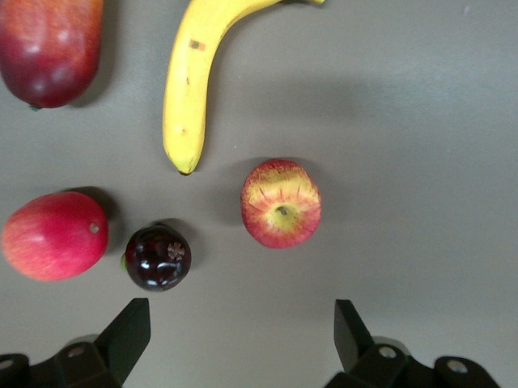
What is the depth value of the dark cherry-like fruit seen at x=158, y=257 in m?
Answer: approx. 0.274 metres
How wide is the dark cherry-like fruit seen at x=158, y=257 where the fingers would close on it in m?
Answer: approx. 0.058 metres
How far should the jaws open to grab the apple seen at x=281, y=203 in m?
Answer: approx. 0.065 metres
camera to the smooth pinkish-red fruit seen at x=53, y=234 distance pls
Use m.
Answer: approx. 0.244 metres
